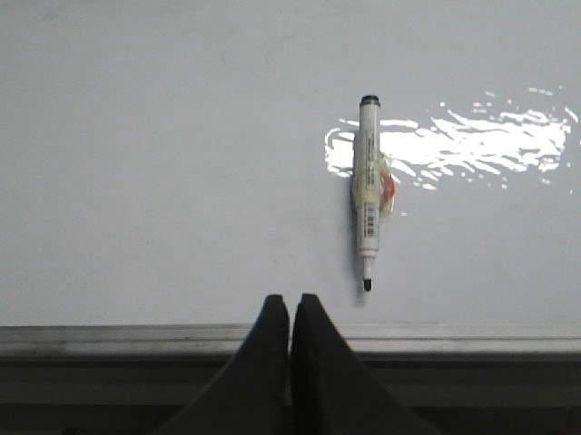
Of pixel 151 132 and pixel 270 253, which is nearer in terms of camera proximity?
pixel 270 253

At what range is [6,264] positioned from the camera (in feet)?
1.05

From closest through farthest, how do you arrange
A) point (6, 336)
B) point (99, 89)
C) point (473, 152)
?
point (6, 336), point (473, 152), point (99, 89)

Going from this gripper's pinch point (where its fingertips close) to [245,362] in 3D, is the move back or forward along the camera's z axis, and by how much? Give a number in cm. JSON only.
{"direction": "back", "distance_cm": 3.6}

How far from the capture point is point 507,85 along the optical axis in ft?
1.20

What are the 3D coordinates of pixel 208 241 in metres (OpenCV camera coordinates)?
(-0.060, 0.030, 0.322)

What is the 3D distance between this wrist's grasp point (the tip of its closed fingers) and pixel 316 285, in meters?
0.20

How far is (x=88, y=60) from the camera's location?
1.261 ft

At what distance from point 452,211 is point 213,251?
0.575 ft

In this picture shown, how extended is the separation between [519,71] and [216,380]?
0.38m

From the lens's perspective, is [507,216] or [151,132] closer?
[507,216]

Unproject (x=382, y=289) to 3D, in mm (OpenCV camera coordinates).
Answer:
(63, 62, 308)

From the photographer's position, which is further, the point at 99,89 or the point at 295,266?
the point at 99,89

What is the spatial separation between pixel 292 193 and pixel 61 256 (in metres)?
0.17

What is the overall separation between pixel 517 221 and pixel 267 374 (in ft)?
0.98

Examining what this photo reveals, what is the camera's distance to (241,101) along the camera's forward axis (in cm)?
36.5

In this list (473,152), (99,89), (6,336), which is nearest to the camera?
(6,336)

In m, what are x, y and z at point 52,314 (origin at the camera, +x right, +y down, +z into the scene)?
(-0.162, 0.078, 0.306)

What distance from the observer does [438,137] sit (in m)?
0.35

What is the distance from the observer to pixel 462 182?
336 millimetres

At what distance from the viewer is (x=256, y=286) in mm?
310

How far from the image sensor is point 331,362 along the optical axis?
8.1cm

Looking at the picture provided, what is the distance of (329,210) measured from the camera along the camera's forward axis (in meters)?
0.33

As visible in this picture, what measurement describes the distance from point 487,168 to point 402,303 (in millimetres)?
124

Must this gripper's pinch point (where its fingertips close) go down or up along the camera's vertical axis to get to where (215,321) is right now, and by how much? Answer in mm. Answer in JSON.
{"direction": "down", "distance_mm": 49}

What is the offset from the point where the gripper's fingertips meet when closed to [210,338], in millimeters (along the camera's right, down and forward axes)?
(-53, 58, 178)

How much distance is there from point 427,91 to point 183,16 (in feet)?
0.72
